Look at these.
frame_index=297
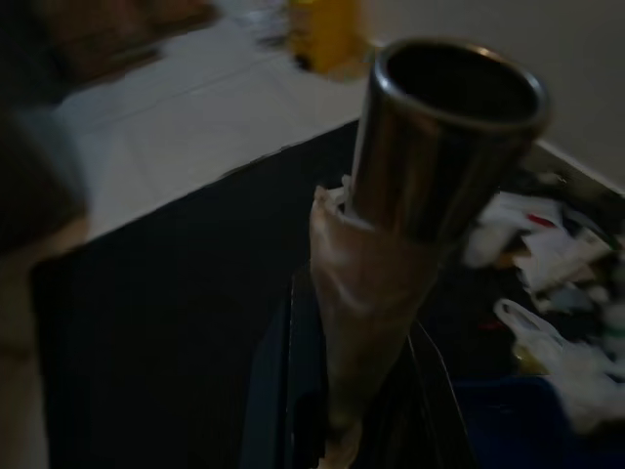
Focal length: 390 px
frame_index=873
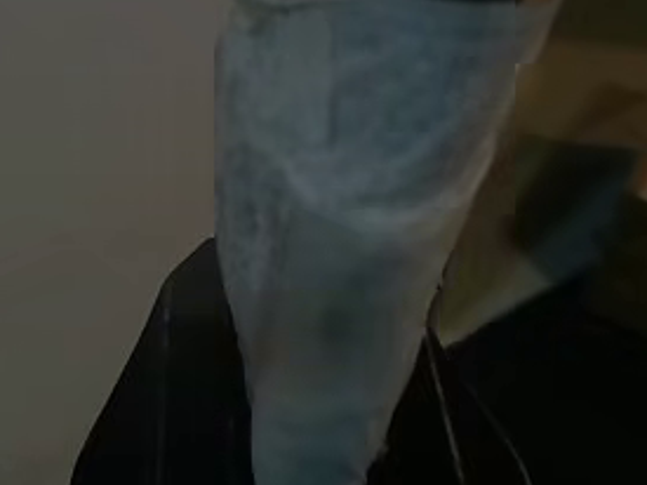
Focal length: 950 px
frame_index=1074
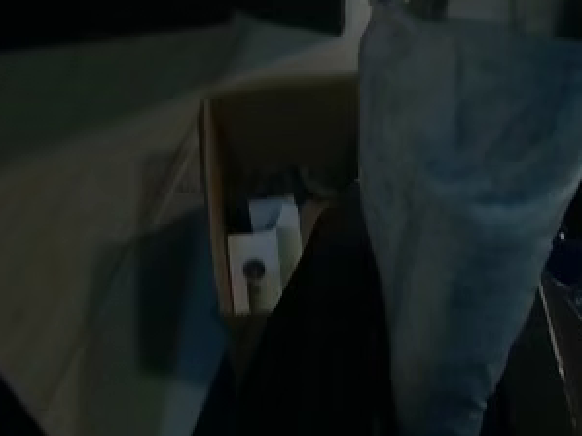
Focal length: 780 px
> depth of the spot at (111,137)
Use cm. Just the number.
94.4
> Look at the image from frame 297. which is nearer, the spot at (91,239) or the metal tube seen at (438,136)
metal tube seen at (438,136)
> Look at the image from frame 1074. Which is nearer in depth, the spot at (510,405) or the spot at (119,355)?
spot at (510,405)
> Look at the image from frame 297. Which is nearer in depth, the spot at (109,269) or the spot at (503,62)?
spot at (503,62)
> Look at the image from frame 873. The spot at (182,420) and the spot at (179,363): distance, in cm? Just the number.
0.6
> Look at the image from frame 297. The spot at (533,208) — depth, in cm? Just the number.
78.6
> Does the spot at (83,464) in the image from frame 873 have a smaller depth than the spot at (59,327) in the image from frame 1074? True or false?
true
